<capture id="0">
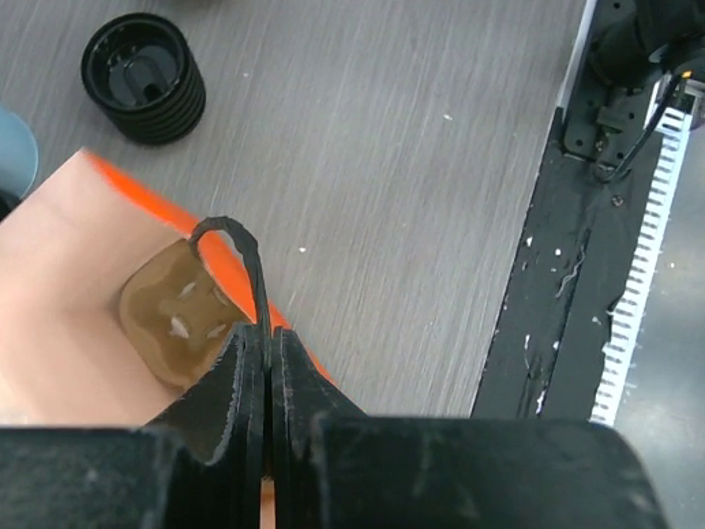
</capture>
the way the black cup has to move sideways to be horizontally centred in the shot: right.
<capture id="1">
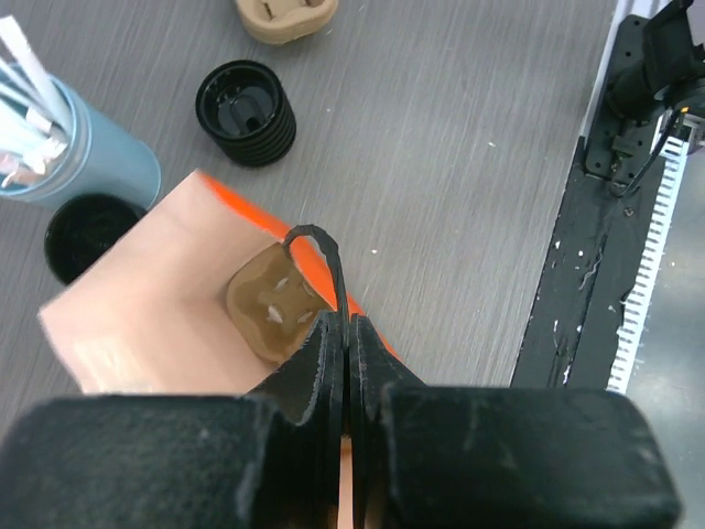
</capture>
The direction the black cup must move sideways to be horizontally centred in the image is right.
